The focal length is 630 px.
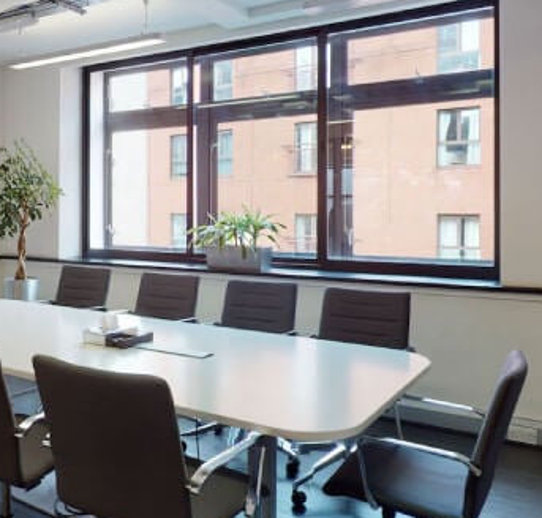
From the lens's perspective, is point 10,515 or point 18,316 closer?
point 10,515

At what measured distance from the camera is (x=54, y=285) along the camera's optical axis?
236 inches

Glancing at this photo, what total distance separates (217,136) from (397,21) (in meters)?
1.72

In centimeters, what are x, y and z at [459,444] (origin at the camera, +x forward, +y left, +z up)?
(408, -115, -116)

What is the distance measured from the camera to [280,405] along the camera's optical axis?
6.83 feet

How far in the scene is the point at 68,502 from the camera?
1.83 m

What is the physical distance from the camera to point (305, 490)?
3.28 metres

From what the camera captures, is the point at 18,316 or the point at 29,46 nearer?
the point at 18,316

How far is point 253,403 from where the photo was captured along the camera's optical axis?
2.09 metres

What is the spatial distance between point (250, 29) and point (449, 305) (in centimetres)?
262

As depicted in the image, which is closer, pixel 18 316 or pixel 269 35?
pixel 18 316

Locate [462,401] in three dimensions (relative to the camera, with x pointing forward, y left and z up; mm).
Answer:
(4288, -1228, -935)

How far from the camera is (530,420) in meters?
4.13

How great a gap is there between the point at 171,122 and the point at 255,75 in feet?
3.01

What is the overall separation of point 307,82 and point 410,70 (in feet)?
2.63

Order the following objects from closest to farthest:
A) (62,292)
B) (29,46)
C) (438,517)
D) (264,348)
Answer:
(438,517)
(264,348)
(62,292)
(29,46)

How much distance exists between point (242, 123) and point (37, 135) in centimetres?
216

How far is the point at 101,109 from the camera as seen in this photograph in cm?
626

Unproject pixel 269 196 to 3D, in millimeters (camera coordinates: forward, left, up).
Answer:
(5297, 27, 519)

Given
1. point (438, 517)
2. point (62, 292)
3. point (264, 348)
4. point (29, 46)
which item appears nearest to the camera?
point (438, 517)

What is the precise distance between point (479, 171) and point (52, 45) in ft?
12.3

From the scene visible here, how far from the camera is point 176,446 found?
5.35 feet

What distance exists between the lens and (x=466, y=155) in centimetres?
458
